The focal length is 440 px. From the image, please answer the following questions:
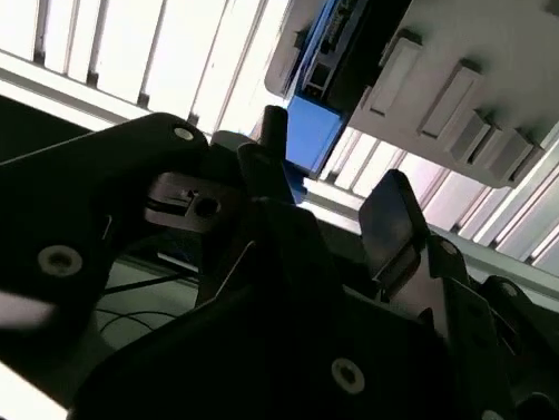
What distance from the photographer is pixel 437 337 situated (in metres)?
0.09

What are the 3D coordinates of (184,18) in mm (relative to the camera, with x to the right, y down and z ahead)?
(-66, -132, 301)

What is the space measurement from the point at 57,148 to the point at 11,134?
1465mm

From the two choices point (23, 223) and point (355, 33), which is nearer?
point (23, 223)

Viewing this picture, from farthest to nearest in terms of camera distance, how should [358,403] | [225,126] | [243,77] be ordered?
[225,126], [243,77], [358,403]

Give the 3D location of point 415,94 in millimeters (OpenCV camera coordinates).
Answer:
(96, -82, 303)

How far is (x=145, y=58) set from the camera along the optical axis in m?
0.32

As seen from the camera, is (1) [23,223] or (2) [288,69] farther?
(2) [288,69]

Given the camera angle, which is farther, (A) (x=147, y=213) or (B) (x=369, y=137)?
(B) (x=369, y=137)

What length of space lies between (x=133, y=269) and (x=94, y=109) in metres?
1.12

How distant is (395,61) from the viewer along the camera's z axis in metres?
0.29

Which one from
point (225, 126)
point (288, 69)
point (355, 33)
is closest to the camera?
point (355, 33)

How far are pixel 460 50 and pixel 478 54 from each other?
13 mm

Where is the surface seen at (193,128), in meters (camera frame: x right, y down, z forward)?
(-0.022, -0.020, 0.111)

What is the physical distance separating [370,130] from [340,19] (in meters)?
0.18

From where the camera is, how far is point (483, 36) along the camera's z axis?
0.28 m

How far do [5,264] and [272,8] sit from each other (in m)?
0.27

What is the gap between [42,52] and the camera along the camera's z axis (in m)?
0.33

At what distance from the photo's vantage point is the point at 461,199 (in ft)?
1.18

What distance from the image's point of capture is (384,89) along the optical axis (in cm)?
29.8

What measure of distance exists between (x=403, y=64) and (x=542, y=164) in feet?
0.48

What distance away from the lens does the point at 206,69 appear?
32.0cm

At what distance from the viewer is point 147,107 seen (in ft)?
1.12
